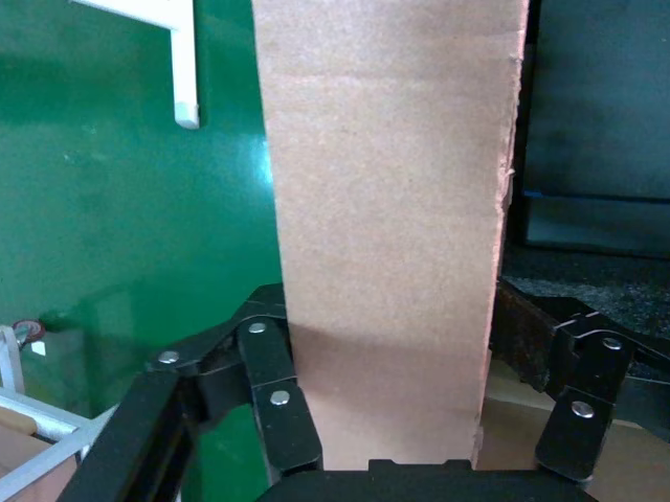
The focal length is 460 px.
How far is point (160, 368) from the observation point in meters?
0.11

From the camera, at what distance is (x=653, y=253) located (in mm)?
342

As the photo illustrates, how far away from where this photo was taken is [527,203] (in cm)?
38.5

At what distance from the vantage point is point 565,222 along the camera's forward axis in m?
0.37

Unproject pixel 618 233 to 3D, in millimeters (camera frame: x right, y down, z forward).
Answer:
(228, -14, 353)

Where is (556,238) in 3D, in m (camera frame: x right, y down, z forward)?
(0.187, -0.010, 0.374)

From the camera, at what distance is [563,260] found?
0.36 m

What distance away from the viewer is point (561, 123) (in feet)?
1.23

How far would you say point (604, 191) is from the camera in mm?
368

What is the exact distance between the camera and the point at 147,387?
0.340ft
